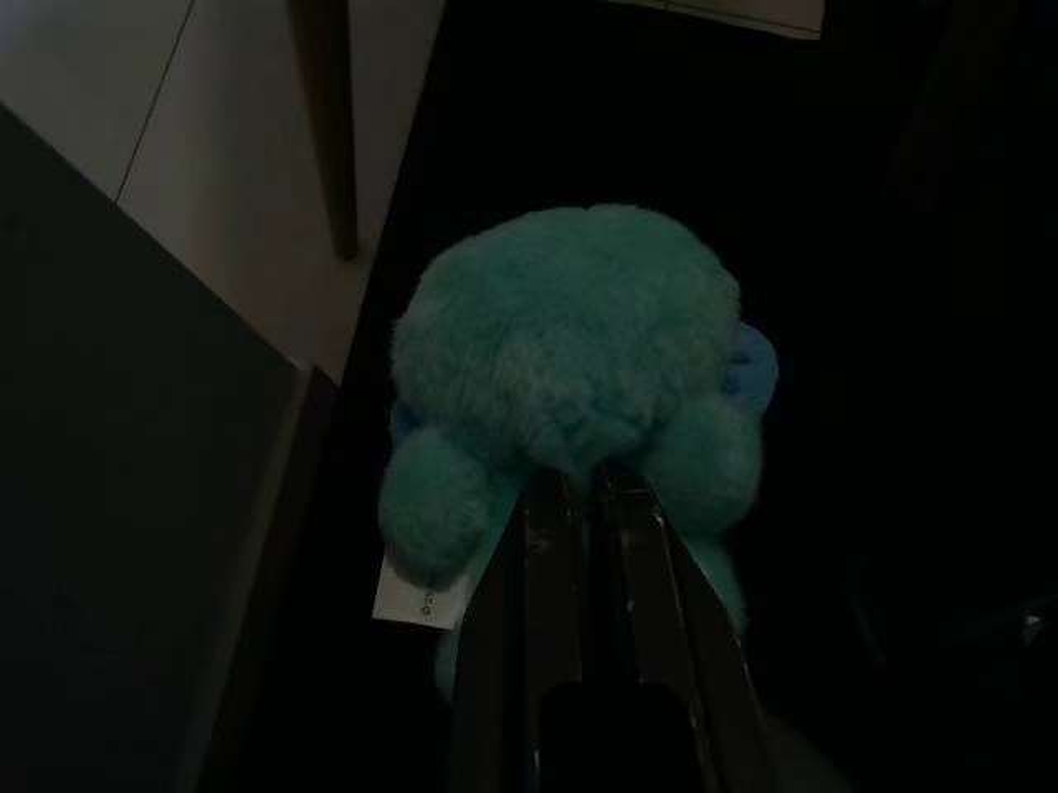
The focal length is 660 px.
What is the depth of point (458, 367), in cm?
11.5
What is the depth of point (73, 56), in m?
0.857
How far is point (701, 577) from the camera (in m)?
0.081
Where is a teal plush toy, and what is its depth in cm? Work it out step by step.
Pixel: (567, 339)
Edges: (397, 386), (757, 424)
Span in pixels = √((757 − 397)² + (424 − 386)²) = 362 px
True span ≈ 6.5 cm
Depth = focal length × true span / span in pixels = 660 × 6.5 / 362 = 11.9 cm
